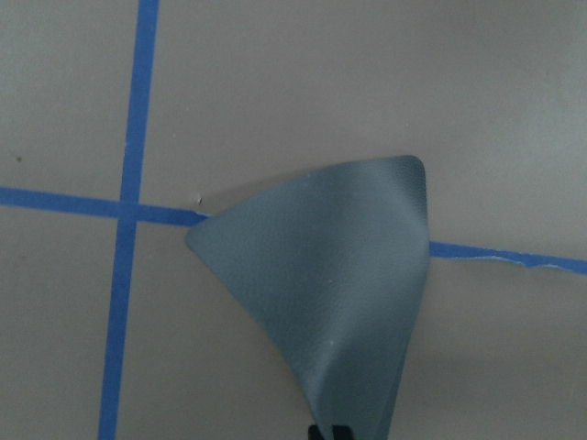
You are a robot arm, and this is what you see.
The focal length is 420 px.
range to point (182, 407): 22.7 centimeters
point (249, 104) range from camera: 20.9 centimeters
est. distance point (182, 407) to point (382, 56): 21.3 centimeters
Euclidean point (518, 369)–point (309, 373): 14.3 centimeters
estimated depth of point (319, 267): 20.9 centimeters
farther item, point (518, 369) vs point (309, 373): Point (518, 369)
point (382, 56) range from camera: 21.7 centimeters
